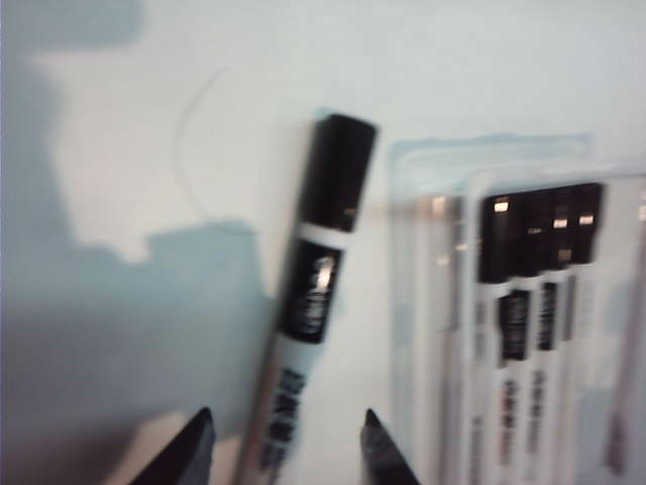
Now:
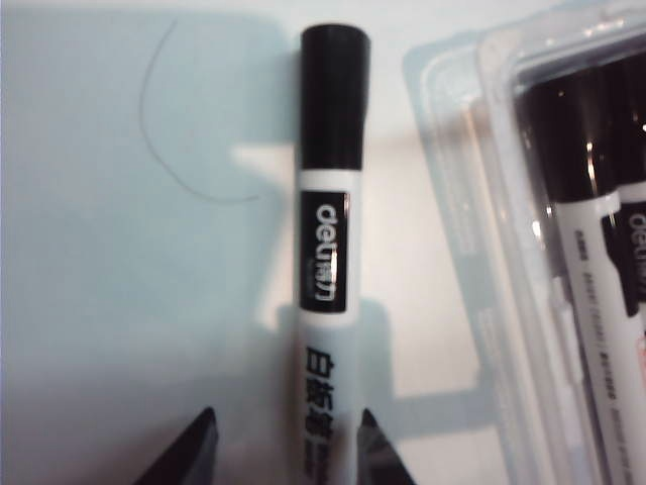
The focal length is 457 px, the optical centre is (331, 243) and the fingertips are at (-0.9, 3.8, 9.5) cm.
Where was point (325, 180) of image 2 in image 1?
[324, 236]
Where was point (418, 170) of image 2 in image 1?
[381, 233]
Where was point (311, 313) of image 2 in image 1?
[293, 341]
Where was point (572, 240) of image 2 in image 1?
[476, 309]
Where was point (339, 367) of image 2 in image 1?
[308, 387]
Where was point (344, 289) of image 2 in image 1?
[323, 325]
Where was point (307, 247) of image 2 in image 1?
[299, 287]
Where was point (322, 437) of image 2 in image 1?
[282, 442]
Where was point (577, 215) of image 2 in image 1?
[484, 293]
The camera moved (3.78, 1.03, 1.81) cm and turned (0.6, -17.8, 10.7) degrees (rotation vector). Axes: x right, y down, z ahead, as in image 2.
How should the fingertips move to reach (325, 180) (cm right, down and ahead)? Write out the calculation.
Same point in image 1: (324, 236)
Lens distortion: small
Corrected for the turn = (324, 236) rotated by (-0.6, 17.8, -10.7) degrees = (468, 228)
Parallax in x = 468 − 325 = 143 px
Pixels from centre = 468 − 331 = 137 px
Depth = (focal length × move right − pixels from centre × move ahead) / parallax = (457 × 3.78 − 137 × 1.81) / 143 = (1727.46 − 247.97) / 143 = 1479.49 / 143 = 10.3 cm
Right of the camera = (x − centre x) × depth / focal length = (325 − 331) × 10.3 / 457 = -0.1 cm
Down from the camera = (y − centre y) × depth / focal length = (180 − 243) × 10.3 / 457 = -1.4 cm
Offset = (right, down, depth) − fingertips = (-0.1, -1.4, 10.3) − (-0.9, 3.8, 9.5) = (0.8, -5.2, 0.8) cm
Would the fingertips close on that exact spot? no
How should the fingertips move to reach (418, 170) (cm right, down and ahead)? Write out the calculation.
Same point in image 1: (381, 233)
Lens distortion: small
Corrected for the turn = (381, 233) rotated by (-0.6, 17.8, -10.7) degrees = (531, 213)
Parallax in x = 531 − 418 = 113 px
Pixels from centre = 531 − 331 = 200 px
Depth = (focal length × move right − pixels from centre × move ahead) / parallax = (457 × 3.78 − 200 × 1.81) / 113 = (1727.46 − 362) / 113 = 1365.46 / 113 = 12.1 cm
Right of the camera = (x − centre x) × depth / focal length = (418 − 331) × 12.1 / 457 = 2.3 cm
Down from the camera = (y − centre y) × depth / focal length = (170 − 243) × 12.1 / 457 = -1.9 cm
Offset = (right, down, depth) − fingertips = (2.3, -1.9, 12.1) − (-0.9, 3.8, 9.5) = (3.2, -5.7, 2.6) cm
Would the fingertips close on that exact spot? no
